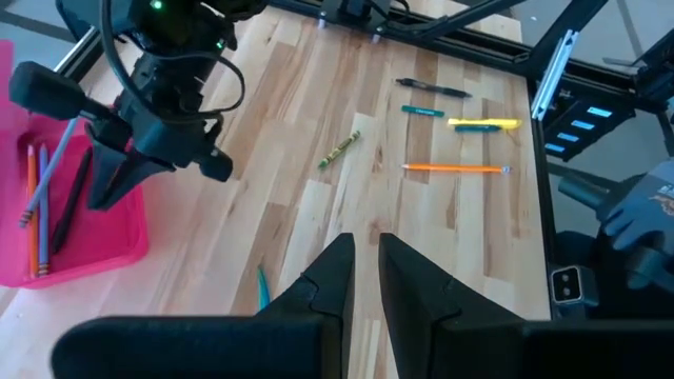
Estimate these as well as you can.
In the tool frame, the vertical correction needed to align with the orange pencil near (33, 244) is 5.1 in down.
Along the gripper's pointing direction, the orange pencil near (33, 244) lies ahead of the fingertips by 9.4 in.
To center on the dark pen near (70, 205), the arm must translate left.
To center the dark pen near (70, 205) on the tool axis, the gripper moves 13.2 in left and 3.9 in down.
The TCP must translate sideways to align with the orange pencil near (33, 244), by 14.0 in left.
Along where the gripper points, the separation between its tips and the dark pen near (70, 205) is 11.0 in.
